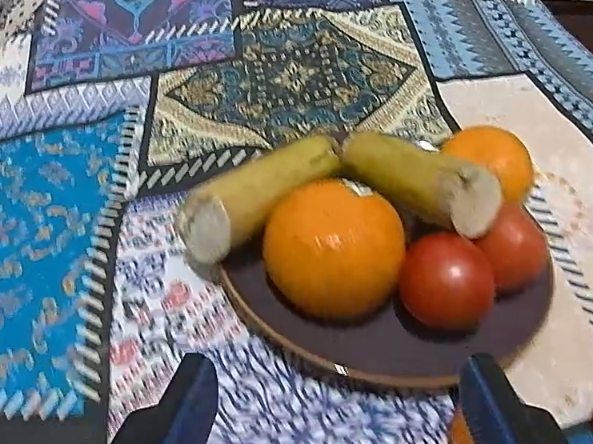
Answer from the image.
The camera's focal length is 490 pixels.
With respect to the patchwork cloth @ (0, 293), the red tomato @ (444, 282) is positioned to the right in the frame.
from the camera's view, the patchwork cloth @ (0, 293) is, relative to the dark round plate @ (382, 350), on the left.
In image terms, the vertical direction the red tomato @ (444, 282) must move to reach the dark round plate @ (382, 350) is down.
